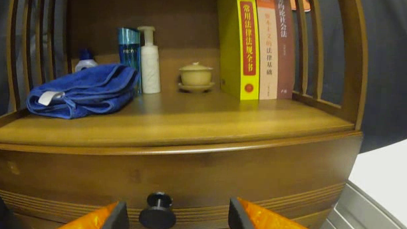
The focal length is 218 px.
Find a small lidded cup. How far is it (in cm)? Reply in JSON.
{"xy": [197, 74], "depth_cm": 47.8}
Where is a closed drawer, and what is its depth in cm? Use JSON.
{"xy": [173, 178], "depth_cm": 23.1}
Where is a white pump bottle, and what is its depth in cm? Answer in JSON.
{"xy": [148, 59], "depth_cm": 50.0}
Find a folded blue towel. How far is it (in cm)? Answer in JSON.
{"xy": [83, 93], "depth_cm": 32.0}
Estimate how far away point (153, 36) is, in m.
0.50
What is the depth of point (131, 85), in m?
0.41
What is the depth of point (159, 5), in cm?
50.4
